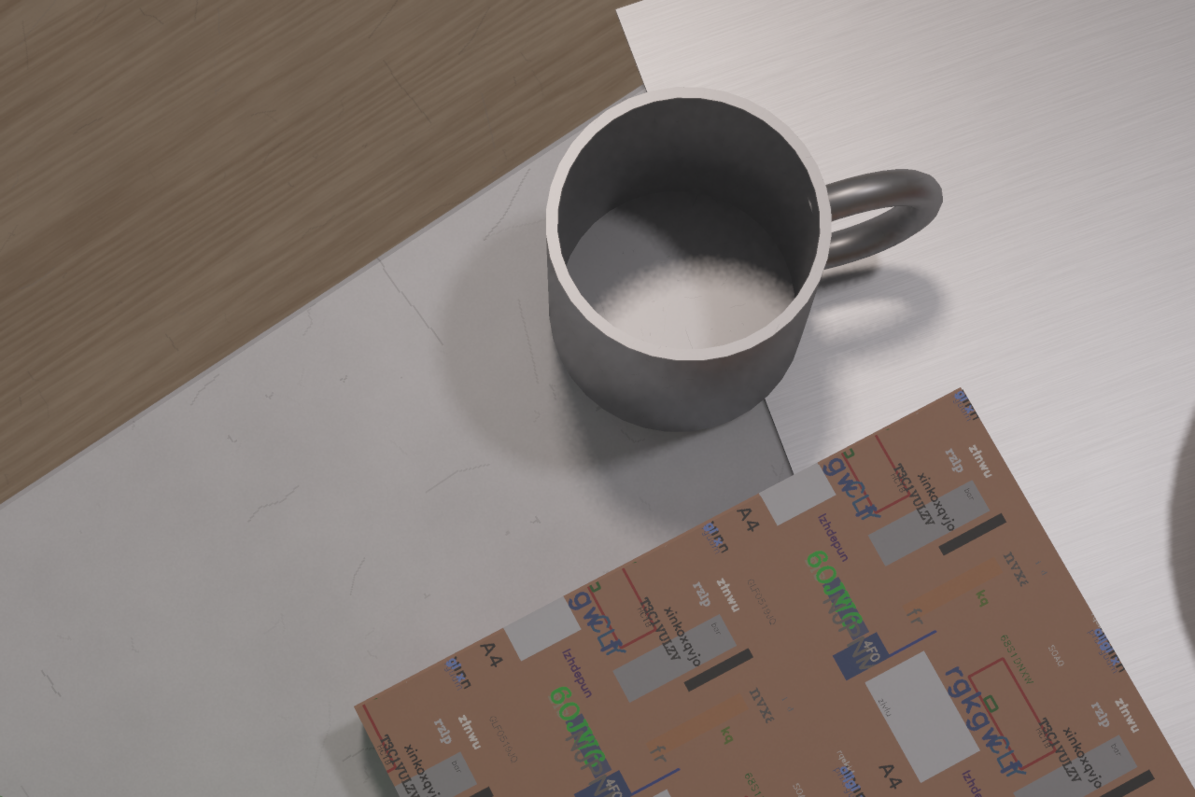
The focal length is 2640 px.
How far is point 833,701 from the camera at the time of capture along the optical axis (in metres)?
0.716

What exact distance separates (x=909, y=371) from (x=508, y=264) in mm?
121

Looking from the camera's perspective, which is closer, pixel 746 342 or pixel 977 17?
pixel 746 342

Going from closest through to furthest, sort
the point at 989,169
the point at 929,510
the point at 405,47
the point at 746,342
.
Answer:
the point at 746,342 → the point at 929,510 → the point at 989,169 → the point at 405,47

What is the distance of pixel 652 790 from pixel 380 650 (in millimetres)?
92

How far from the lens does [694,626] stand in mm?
720

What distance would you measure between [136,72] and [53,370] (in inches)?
6.75

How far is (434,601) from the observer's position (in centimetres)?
75.1

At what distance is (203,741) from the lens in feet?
2.433

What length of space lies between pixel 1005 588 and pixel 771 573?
64 millimetres

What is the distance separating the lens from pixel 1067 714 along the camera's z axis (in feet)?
2.347

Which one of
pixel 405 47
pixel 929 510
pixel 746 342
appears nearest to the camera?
pixel 746 342

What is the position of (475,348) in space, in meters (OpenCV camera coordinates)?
(-0.035, -0.015, 0.768)

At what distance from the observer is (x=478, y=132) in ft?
4.686

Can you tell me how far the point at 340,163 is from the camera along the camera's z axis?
1424mm

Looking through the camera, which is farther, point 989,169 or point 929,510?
point 989,169

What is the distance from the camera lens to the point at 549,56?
1439 millimetres

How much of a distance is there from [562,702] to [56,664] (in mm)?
147

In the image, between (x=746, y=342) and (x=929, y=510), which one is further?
(x=929, y=510)

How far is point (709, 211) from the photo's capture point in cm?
77.2

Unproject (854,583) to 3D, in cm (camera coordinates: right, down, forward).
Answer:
(7.0, 5.1, 72.3)

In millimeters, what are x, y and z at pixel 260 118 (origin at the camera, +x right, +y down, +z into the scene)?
(-183, -151, 1429)

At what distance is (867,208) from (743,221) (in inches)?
2.97
